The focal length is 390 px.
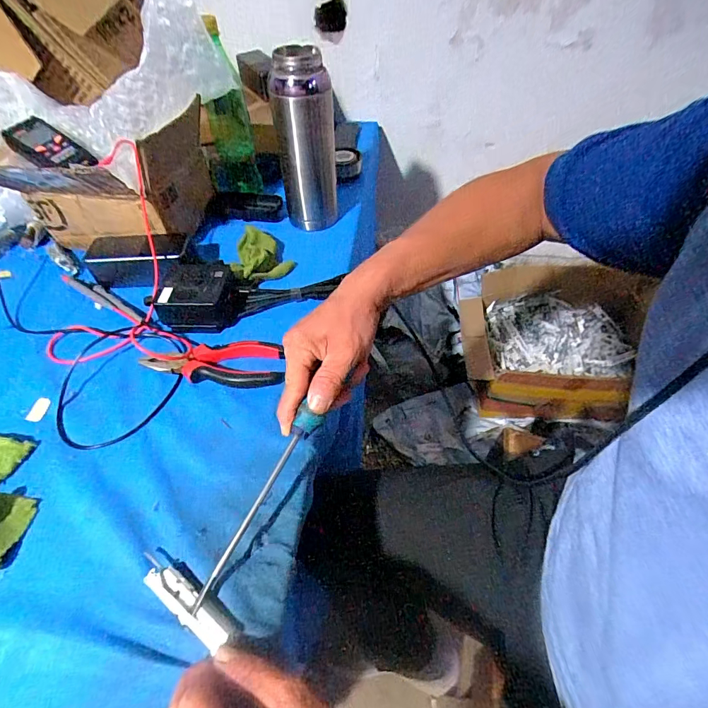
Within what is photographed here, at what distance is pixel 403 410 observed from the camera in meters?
1.080

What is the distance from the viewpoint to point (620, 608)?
0.270 meters

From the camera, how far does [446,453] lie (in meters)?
1.000

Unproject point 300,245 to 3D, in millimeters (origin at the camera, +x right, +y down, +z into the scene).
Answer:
(-83, -168, 611)

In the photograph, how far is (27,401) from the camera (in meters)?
0.423

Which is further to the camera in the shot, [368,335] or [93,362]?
[93,362]

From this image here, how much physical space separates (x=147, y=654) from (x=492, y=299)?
3.351 feet

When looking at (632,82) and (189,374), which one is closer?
(189,374)

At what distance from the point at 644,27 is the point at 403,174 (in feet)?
1.576

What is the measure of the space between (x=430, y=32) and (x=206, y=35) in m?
0.482

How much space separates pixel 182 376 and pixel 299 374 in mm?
175

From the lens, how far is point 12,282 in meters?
0.541

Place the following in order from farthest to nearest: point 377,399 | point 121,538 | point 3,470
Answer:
point 377,399, point 3,470, point 121,538

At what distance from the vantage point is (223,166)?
26.18 inches

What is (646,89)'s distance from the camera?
2.532 ft

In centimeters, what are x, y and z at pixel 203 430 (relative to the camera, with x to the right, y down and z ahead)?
(-15.4, 7.8, 40.2)

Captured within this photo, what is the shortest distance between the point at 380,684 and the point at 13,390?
787mm

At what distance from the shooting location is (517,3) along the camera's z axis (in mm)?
703

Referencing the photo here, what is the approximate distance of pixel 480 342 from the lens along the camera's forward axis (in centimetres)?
97.3

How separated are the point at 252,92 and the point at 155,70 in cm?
29.5

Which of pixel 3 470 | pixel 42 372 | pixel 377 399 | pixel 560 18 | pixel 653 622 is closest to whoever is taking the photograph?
pixel 653 622

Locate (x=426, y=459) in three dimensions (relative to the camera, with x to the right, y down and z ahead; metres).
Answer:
(0.184, 0.268, 0.999)
